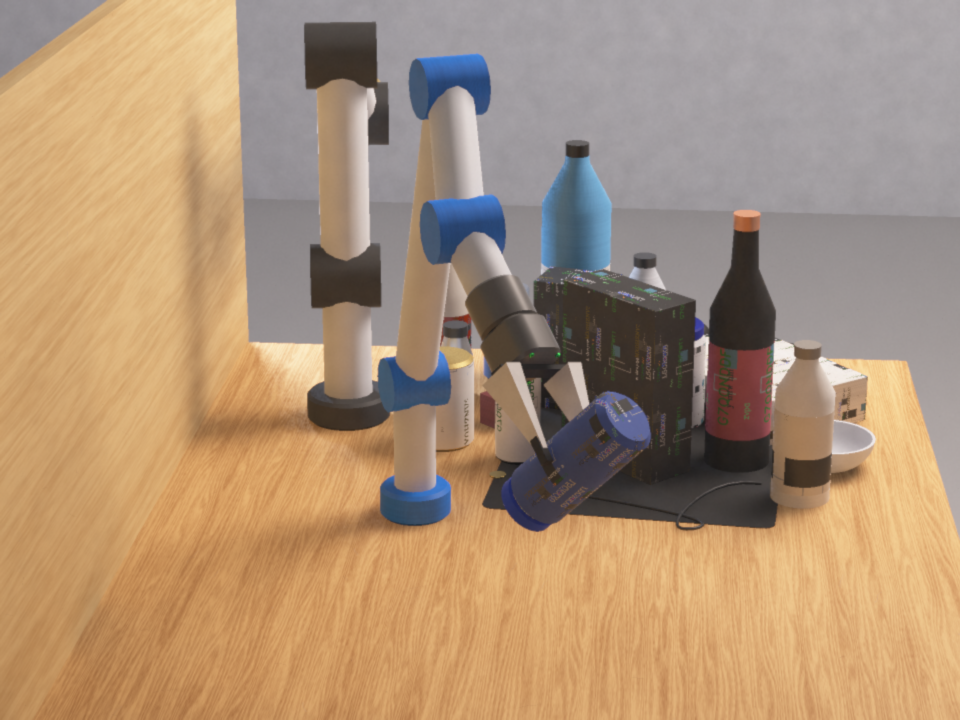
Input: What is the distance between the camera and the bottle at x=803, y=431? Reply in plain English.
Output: Approximately 2.37m.
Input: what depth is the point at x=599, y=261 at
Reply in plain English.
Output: I'd estimate 2.72m.
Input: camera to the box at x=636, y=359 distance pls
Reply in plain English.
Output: Roughly 2.44m from the viewpoint.
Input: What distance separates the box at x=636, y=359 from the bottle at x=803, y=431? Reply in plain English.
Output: 0.21m
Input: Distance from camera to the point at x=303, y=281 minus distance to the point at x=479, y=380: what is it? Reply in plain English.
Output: It's 2.68m deeper.
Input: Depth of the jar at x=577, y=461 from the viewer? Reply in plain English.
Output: The depth is 1.88m.
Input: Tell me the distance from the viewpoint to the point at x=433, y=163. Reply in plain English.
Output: 2.06m or so.
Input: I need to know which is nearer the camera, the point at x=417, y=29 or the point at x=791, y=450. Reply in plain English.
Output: The point at x=791, y=450, by the look of it.
